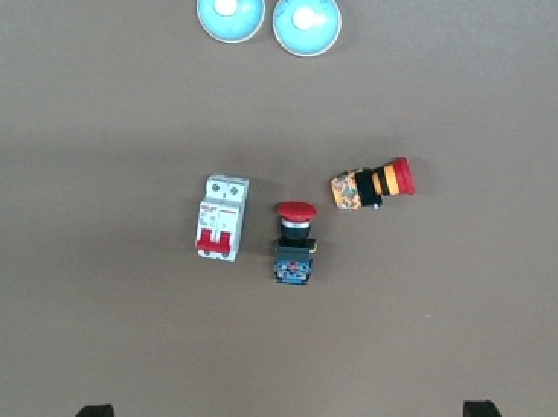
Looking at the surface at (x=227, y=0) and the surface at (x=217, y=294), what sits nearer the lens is the surface at (x=227, y=0).
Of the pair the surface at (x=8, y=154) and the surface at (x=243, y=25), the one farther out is the surface at (x=8, y=154).
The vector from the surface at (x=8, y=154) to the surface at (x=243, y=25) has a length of 28.0 cm.
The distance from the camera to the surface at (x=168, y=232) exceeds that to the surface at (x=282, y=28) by 8.9 cm.
